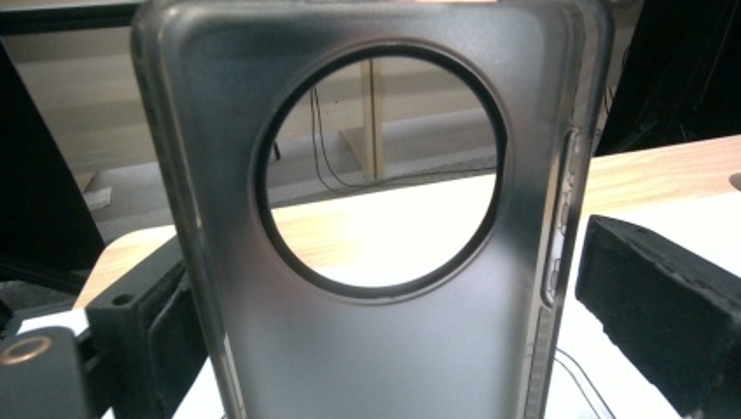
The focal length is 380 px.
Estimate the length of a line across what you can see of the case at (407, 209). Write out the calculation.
Actual size ≈ 7.2 cm
Endpoints: (173, 209), (577, 209)
Size in the image = 577 − 173 = 404 px
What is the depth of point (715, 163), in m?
0.354
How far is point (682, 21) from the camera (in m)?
1.048
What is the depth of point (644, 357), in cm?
7.3
